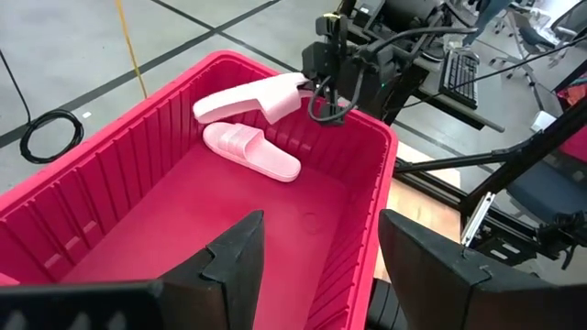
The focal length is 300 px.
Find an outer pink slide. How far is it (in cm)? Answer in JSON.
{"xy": [235, 140], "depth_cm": 67.1}
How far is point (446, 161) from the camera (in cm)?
78.6
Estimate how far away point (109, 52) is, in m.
2.138
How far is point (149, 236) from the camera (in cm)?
52.1
